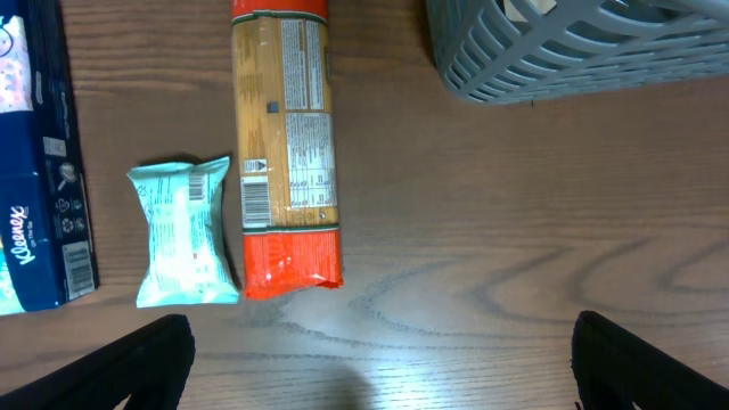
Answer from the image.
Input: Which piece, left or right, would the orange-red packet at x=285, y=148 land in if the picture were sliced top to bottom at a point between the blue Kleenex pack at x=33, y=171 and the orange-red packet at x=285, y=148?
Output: Right.
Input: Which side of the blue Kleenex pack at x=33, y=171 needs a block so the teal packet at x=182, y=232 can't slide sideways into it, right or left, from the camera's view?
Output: Right.
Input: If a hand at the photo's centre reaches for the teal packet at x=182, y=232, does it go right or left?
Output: Left.
